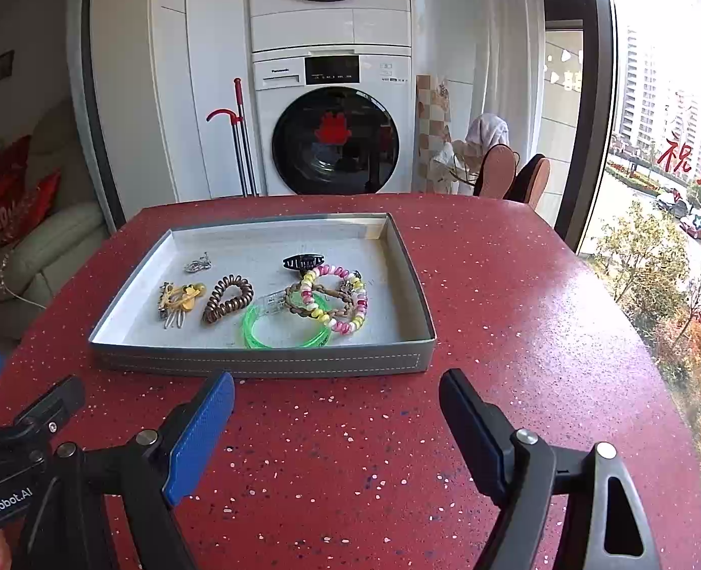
Distance from camera to the spot at x=553, y=236: does it exceed 94 cm? Yes or no?

no

Distance of the spot at x=154, y=443 from the lens, in cm? Leave out the unit.

6.4

Distance, the spot at x=233, y=472 to the spot at x=118, y=221, in cm? Leave out the unit.

119.7

Compare the spot at x=387, y=60 with the spot at x=233, y=472: which one is closer to the camera?

spot at x=233, y=472

how far apart the spot at x=387, y=60 and the spot at x=476, y=69
Give it in cm. Leave out the unit.

36.0

How far from the spot at x=553, y=236 is the spot at x=154, y=443, in cm? Leave out the unit.

52.4

